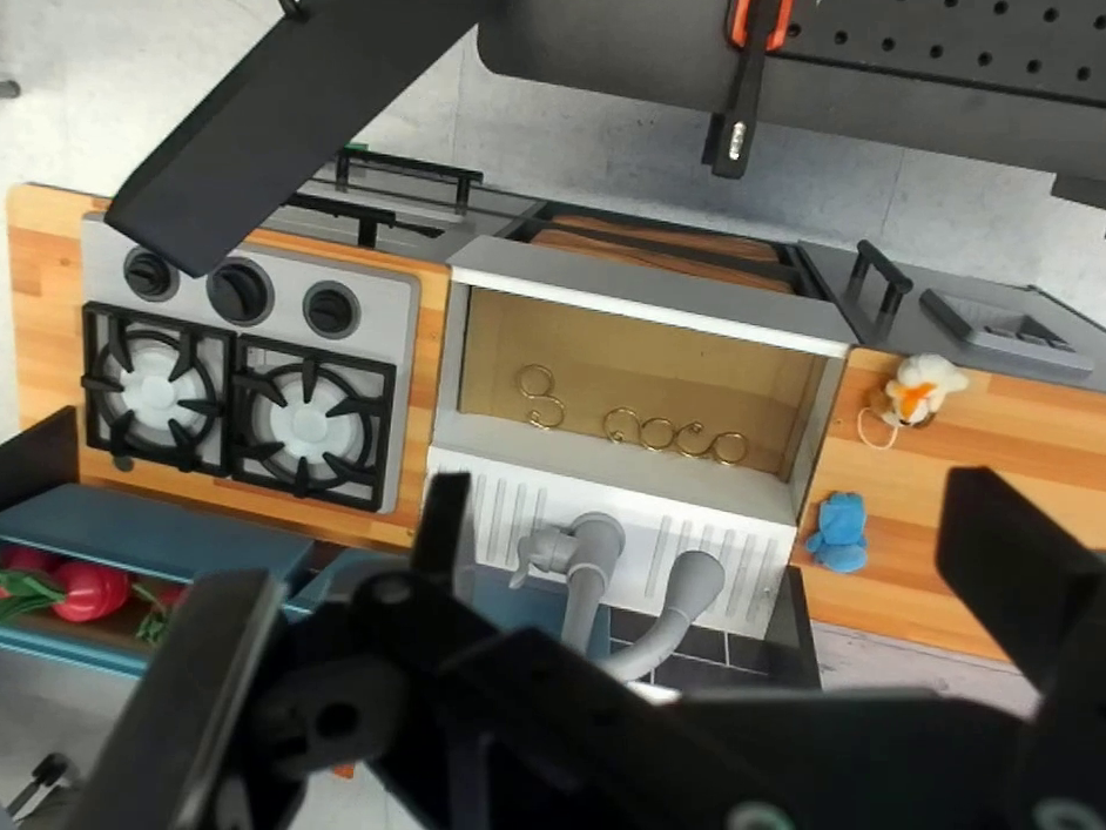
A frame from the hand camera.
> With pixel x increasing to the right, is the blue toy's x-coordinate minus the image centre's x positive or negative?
positive
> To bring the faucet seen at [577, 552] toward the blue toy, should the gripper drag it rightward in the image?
yes
